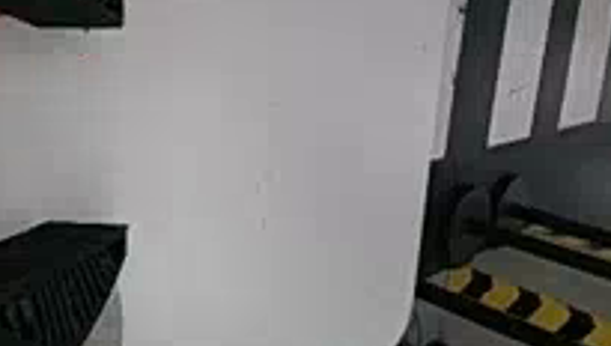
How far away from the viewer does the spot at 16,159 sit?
32.2 cm
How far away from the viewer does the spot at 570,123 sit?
311.8 cm
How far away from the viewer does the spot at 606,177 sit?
377.6 cm
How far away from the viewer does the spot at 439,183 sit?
226.0 cm
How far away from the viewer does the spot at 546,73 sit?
272.8 cm
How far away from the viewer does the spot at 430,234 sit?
230.6 cm
